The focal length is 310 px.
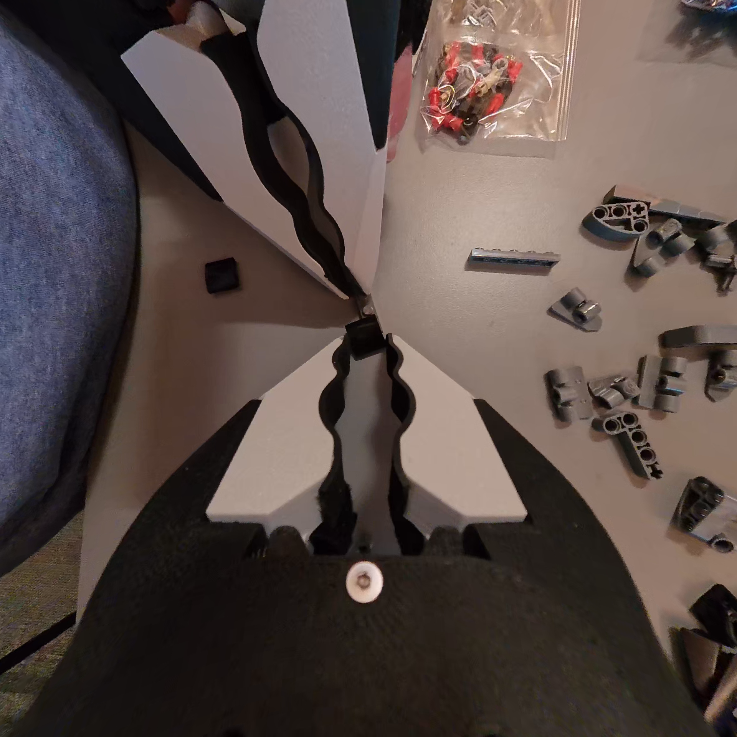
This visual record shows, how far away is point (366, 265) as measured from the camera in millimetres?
131

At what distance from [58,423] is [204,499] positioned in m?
0.13

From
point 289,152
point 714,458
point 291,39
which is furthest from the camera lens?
point 289,152

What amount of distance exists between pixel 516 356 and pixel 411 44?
125 millimetres

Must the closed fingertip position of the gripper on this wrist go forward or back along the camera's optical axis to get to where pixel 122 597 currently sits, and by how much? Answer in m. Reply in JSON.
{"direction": "back", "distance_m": 0.102}

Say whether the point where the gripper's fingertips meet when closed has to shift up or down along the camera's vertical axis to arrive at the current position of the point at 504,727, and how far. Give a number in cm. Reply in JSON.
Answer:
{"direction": "down", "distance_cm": 5.8}

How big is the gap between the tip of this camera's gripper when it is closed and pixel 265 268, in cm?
7.0

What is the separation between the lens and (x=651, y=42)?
0.511ft

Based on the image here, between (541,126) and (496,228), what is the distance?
0.06 metres

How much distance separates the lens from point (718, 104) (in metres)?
0.15

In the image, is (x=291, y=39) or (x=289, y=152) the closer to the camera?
(x=291, y=39)

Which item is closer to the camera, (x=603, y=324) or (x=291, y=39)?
(x=291, y=39)

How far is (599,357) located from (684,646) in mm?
122

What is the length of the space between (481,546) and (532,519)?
0.01 meters

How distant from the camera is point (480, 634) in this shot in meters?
0.04

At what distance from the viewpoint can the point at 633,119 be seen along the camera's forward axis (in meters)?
0.15

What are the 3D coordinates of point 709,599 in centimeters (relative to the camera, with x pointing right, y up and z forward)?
(14.2, -9.6, 12.9)

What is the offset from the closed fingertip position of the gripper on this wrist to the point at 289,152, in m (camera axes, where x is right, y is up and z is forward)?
(-0.044, 0.105, 0.019)

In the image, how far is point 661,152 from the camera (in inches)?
5.92

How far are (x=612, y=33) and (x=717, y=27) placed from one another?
4.8cm

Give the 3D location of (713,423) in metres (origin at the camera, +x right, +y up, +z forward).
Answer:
(0.153, -0.025, 0.137)

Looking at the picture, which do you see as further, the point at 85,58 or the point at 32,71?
the point at 32,71

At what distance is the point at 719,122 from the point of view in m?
0.15

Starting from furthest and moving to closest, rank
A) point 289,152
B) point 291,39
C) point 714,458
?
point 289,152
point 714,458
point 291,39

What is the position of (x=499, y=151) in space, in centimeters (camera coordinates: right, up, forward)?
(6.8, 11.2, 15.9)

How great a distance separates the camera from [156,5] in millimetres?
78

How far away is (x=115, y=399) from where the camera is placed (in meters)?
0.17
